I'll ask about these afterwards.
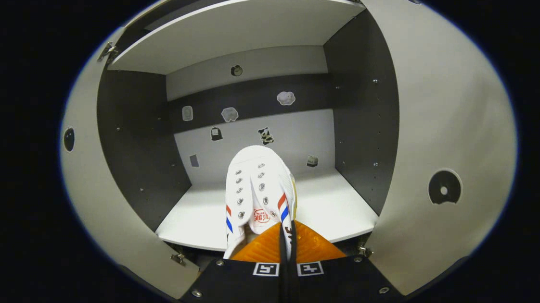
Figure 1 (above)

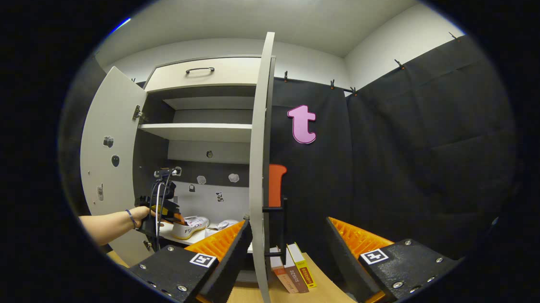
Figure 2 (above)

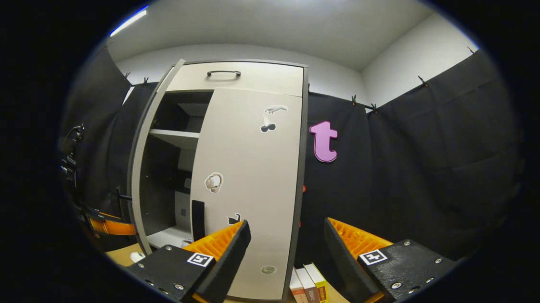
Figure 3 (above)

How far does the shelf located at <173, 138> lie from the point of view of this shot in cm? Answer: 48
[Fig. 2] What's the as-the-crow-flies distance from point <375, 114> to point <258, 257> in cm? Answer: 97
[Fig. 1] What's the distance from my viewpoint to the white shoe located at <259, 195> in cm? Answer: 15
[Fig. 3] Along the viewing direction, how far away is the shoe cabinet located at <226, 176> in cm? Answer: 33
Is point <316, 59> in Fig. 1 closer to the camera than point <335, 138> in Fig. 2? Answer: Yes
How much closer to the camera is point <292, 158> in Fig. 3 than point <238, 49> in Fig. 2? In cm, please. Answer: 128
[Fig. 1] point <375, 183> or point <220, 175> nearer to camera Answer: point <375, 183>
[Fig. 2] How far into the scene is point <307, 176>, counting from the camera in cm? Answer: 82
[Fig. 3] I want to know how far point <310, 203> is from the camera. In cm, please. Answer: 73
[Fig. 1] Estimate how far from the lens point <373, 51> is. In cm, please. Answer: 15
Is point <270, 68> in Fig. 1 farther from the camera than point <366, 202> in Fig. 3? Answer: No
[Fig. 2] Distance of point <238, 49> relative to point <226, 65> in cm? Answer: 172
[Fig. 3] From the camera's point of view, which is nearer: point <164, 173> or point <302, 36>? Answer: point <164, 173>
